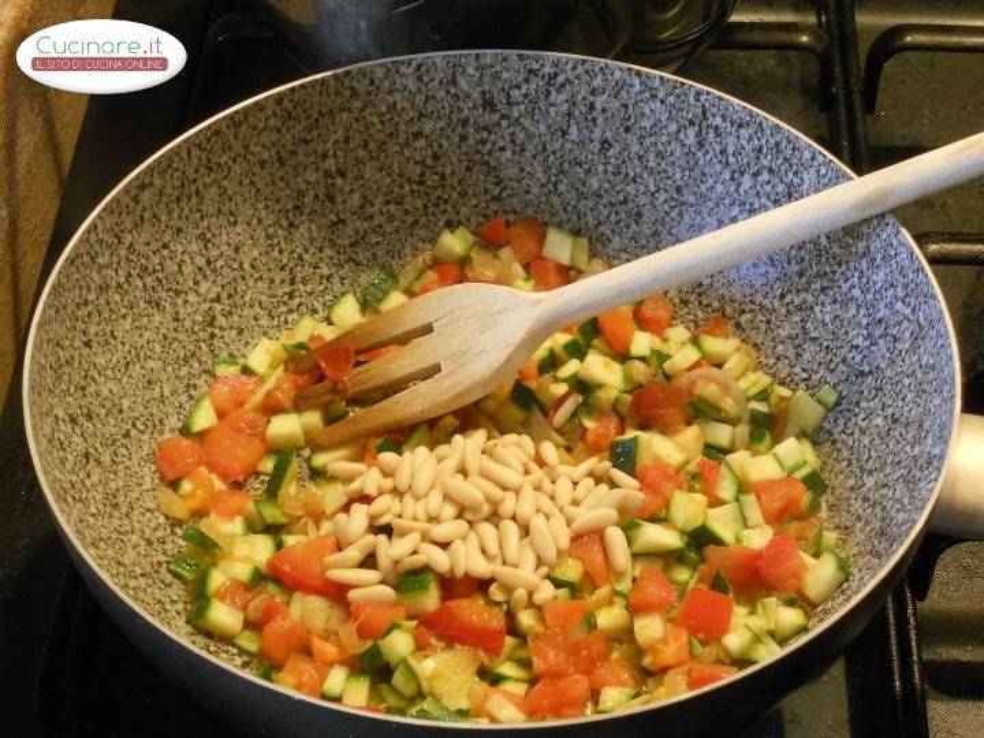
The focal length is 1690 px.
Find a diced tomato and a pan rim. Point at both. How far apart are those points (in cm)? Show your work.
Diced tomato: pixel (468, 625), depth ~ 52.7 cm
Pan rim: pixel (479, 726), depth ~ 44.1 cm
Gap across the image ~ 1.4 cm
Depth gap = 52.7 - 44.1 = 8.6 cm
Total distance = sqrt(gap across the image**2 + depth gap**2) = sqrt(1.4**2 + 8.6**2) = 8.7 cm
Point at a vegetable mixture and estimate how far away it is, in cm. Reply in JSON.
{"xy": [504, 507], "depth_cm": 53.7}
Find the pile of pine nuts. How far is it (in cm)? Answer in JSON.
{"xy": [476, 514], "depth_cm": 53.9}
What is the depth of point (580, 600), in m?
0.54
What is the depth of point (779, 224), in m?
0.53
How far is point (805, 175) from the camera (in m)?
0.57
